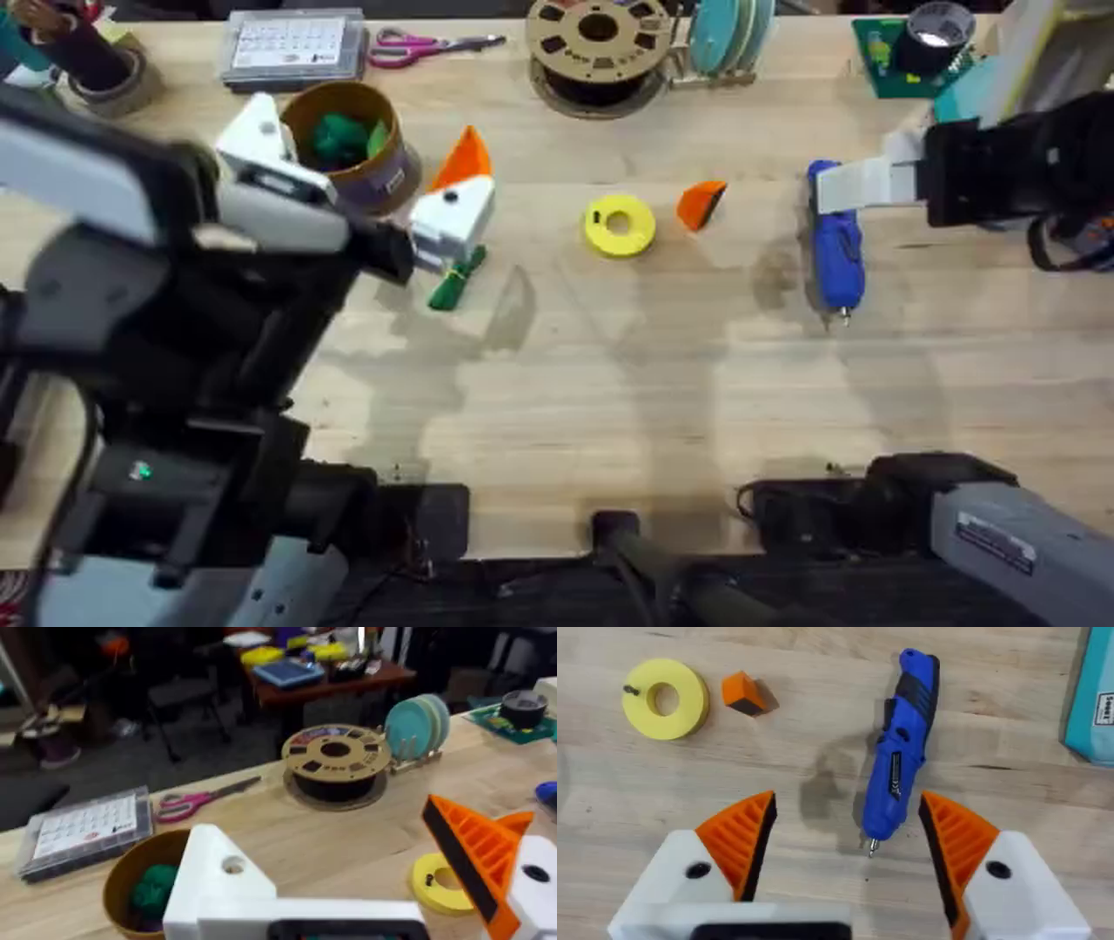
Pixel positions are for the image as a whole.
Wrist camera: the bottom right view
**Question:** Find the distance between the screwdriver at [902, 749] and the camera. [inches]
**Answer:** 12.9 in.

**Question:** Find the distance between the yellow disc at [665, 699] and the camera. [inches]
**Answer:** 14.2 in.

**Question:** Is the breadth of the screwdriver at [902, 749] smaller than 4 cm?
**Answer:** No.

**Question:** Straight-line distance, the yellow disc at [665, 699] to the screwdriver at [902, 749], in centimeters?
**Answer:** 27.2 cm.

